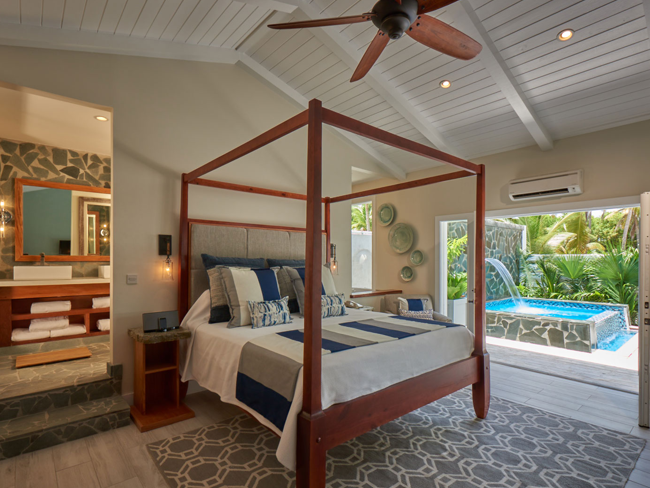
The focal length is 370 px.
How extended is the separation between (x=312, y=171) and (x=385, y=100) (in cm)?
285

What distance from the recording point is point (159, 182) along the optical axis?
12.0 feet

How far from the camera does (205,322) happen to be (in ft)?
11.1

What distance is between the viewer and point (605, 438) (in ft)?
9.25

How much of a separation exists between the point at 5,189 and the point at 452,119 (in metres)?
5.47

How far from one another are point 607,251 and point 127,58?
31.2 feet

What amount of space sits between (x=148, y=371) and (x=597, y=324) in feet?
20.4

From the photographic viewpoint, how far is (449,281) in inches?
232

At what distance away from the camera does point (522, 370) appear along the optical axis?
178 inches

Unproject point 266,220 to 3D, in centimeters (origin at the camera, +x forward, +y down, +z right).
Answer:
(445, -27, -70)

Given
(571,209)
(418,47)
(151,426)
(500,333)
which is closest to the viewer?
(151,426)

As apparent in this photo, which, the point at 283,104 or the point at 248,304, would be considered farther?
the point at 283,104

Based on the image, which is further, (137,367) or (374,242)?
(374,242)

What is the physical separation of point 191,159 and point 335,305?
82.9 inches

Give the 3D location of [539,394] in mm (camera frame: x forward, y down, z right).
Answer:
(3732, 1507, 2146)

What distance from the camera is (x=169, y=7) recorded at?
312 centimetres

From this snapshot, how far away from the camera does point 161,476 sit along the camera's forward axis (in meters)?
2.26

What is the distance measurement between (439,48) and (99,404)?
3725 mm

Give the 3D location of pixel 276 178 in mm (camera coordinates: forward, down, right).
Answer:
(4560, -781, -594)

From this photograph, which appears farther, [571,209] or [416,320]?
[571,209]

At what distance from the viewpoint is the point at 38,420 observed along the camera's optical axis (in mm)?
2735

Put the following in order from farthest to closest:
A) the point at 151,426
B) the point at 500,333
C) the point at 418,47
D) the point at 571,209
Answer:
the point at 500,333 > the point at 571,209 > the point at 418,47 > the point at 151,426

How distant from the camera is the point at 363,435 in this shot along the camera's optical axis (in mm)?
2871
